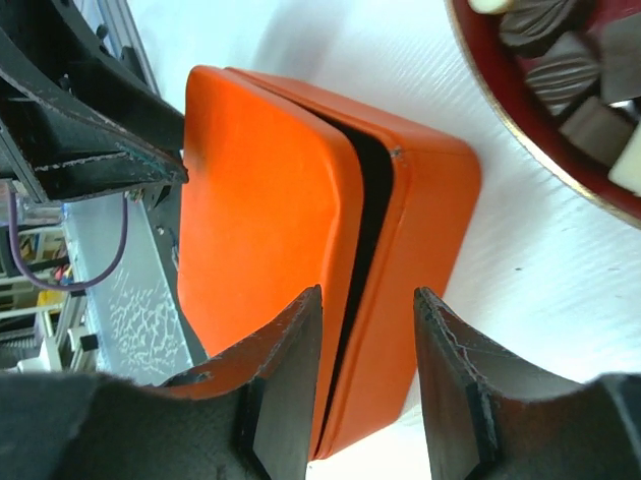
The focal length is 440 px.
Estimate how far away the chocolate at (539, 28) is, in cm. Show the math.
True size ≈ 2.9 cm
Opposite edges: (500, 28), (577, 28)
Apparent size = 577 − 500 = 77 px
Distance = focal length × true size ÷ apparent size = 440 × 2.9 ÷ 77 = 16.6 cm
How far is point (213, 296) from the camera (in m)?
0.283
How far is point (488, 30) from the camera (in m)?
0.184
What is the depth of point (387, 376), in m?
0.220
